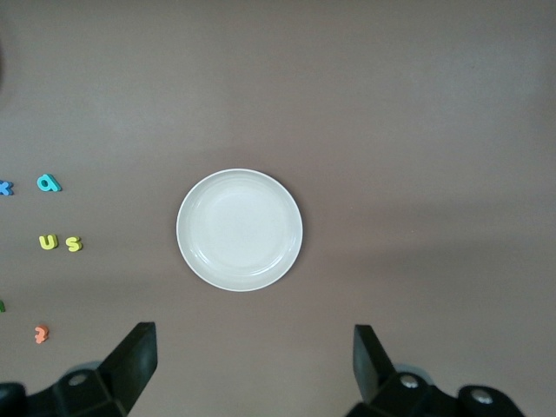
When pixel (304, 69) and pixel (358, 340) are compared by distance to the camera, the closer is pixel (358, 340).
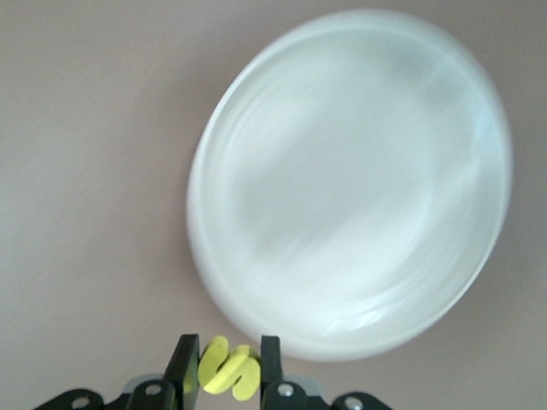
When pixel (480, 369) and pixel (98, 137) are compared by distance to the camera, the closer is pixel (98, 137).
